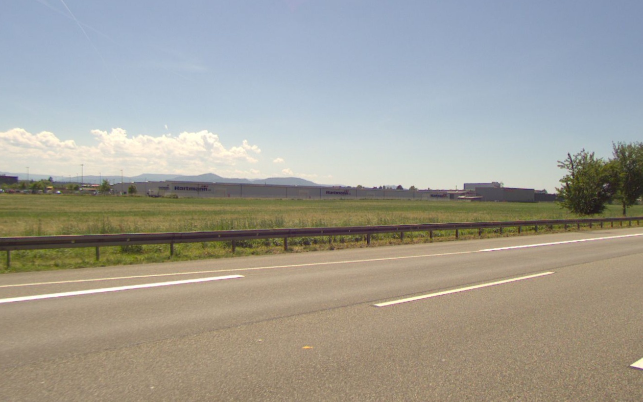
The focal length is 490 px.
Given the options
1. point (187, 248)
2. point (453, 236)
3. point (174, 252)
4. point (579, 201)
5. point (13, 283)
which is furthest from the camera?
point (579, 201)

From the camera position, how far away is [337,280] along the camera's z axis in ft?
30.6

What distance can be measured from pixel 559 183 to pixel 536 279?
1643 inches

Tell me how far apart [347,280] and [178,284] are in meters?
3.12

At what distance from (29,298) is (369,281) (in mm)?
5674

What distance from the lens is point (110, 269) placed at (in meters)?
10.8

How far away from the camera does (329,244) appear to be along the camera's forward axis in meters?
16.5

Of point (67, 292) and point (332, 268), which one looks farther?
point (332, 268)

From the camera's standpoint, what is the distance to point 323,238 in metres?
19.5

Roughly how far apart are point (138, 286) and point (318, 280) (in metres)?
3.27

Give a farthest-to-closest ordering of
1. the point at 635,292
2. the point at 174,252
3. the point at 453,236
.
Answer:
the point at 453,236
the point at 174,252
the point at 635,292

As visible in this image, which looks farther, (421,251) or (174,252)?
(421,251)

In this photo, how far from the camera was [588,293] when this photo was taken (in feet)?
26.5

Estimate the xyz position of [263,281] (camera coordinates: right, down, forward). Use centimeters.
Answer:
(-110, 146, 916)

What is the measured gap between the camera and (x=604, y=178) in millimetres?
45430

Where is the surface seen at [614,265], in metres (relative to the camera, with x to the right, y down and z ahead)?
(7.11, 1.51, 11.79)

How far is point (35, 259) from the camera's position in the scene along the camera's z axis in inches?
526

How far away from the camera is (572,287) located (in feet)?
28.7

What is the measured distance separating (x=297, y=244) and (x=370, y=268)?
7.63 metres

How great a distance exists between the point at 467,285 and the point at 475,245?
9.29m

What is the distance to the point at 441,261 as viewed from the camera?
12447mm

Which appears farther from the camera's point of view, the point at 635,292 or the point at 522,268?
the point at 522,268

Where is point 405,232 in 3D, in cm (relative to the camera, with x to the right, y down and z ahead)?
(392, 143, 2277)
